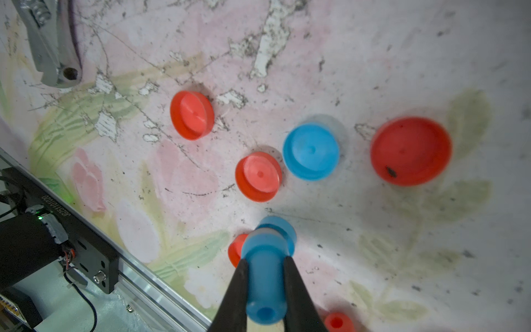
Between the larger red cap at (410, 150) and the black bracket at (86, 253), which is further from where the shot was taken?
the black bracket
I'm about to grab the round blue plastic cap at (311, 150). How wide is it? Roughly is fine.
roughly 3cm
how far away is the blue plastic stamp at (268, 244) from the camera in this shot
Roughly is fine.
roughly 9cm
